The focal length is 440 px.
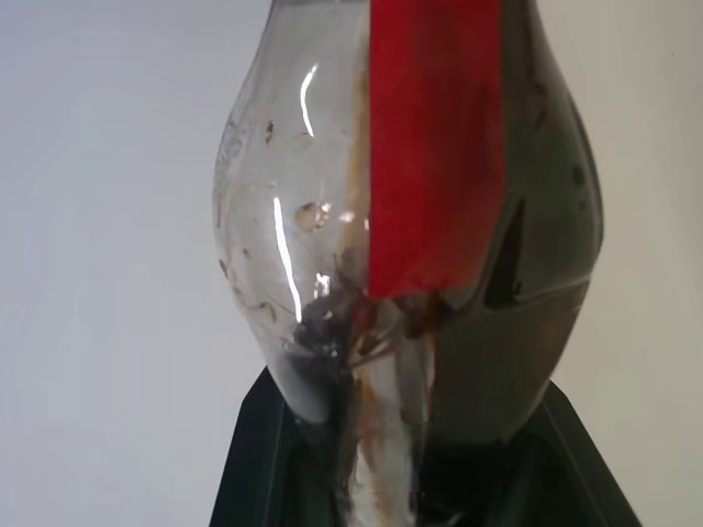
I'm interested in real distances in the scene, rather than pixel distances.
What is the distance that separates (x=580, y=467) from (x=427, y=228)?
0.135ft

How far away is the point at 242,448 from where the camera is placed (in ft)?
0.207

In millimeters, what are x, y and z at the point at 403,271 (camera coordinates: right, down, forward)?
(7, 1, 60)

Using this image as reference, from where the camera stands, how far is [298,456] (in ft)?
0.201

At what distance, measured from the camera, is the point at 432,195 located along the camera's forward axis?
6.6 centimetres

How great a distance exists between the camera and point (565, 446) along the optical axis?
6.6cm

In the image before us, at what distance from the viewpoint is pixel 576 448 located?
0.215 feet

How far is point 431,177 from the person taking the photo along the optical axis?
0.067m

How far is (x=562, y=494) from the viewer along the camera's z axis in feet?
0.206

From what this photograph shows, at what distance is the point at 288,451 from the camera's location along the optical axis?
0.061 meters

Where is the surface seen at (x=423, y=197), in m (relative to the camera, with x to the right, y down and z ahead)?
(0.010, -0.010, 0.066)

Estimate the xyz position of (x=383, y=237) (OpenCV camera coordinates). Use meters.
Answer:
(0.004, -0.004, 0.063)

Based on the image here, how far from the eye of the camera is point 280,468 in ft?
0.197
